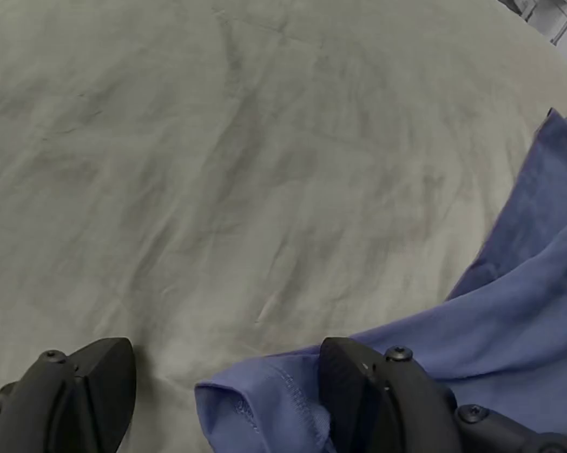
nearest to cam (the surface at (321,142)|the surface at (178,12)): The surface at (321,142).
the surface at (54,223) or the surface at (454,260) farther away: The surface at (454,260).
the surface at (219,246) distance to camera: 0.122 metres.
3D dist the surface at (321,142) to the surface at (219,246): 0.079 metres.
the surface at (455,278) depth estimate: 0.150 metres.
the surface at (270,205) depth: 0.136 metres.
